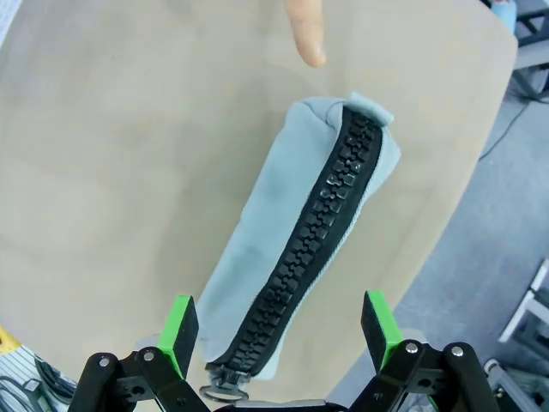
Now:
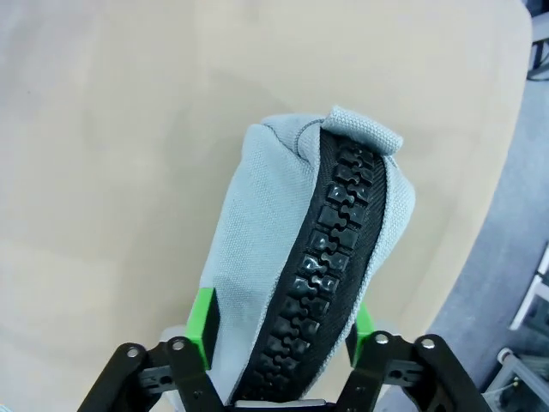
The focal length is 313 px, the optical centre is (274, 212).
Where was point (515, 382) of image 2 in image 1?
[499, 393]
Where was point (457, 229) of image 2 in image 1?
[439, 200]
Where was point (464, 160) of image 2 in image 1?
[447, 148]
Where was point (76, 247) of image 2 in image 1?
[140, 184]
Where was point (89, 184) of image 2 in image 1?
[161, 135]
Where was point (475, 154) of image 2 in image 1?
[456, 144]
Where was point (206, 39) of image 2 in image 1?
[265, 39]
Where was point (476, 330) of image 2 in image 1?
[466, 337]
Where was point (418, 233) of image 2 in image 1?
[407, 198]
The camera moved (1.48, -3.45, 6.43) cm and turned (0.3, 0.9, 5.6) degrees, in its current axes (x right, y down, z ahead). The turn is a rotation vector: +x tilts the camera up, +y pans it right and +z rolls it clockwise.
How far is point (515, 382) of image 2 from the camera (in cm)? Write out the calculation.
Same point in image 1: (499, 393)
Lens distortion: too large to triangulate
Estimated depth ~ 117.1 cm
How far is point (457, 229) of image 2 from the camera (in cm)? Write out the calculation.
Same point in image 1: (439, 200)
Lens distortion: too large to triangulate
Estimated depth ~ 18.7 cm
